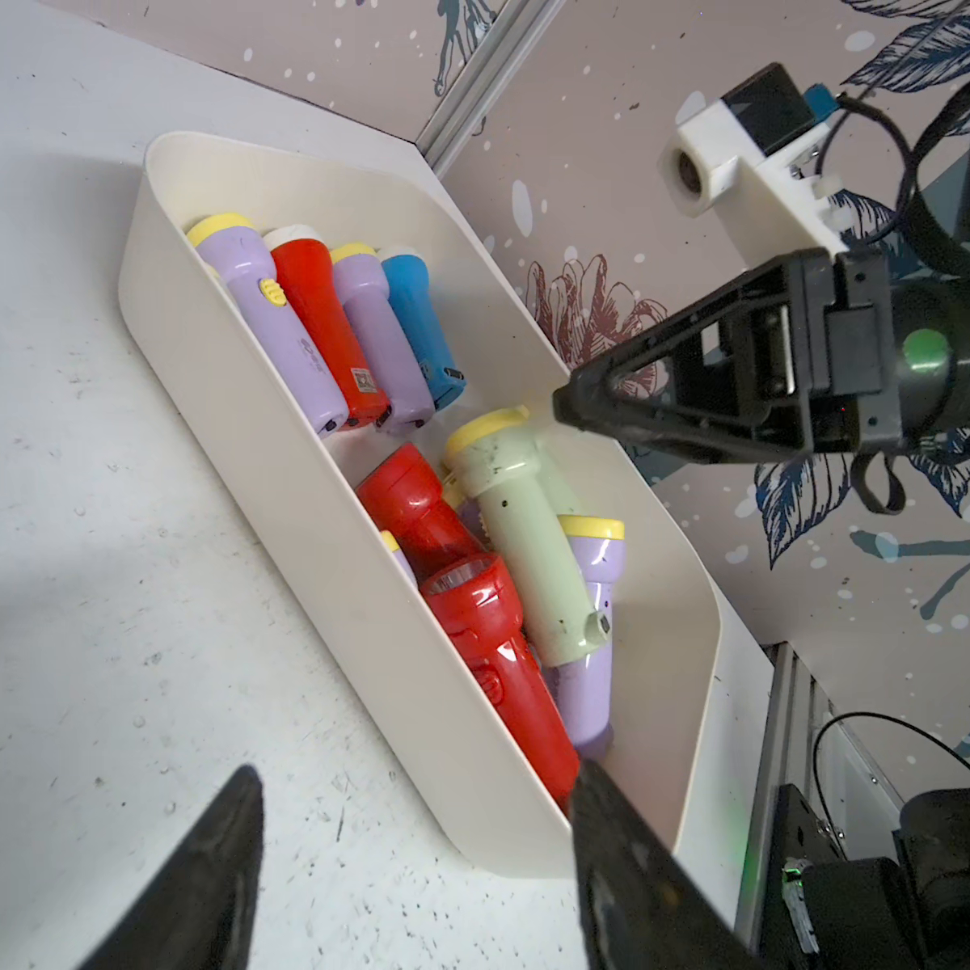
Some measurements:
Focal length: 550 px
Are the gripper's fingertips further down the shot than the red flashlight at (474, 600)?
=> yes
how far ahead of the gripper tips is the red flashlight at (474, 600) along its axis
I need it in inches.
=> ~5.0 in
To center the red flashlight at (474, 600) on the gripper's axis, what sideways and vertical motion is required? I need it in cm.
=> right 2.7 cm, down 6.7 cm
